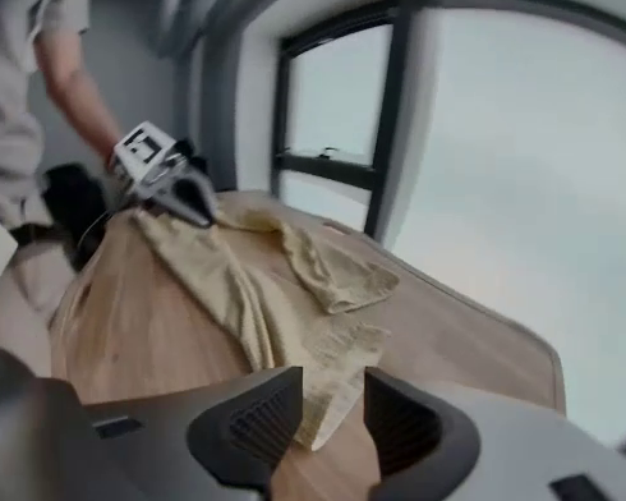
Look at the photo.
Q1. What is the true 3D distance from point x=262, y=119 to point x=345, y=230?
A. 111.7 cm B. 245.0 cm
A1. A. 111.7 cm

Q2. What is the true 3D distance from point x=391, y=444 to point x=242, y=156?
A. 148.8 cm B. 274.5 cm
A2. A. 148.8 cm

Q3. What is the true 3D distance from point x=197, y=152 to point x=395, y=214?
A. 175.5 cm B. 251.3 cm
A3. A. 175.5 cm

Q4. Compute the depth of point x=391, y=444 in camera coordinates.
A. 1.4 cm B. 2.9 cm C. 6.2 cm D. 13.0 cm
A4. C. 6.2 cm

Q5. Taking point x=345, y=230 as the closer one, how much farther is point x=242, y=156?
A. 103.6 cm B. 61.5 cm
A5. B. 61.5 cm

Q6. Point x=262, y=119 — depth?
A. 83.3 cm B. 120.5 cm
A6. B. 120.5 cm

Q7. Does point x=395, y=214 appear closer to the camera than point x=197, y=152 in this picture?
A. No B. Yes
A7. B. Yes

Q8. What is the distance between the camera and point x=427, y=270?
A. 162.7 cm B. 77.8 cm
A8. B. 77.8 cm

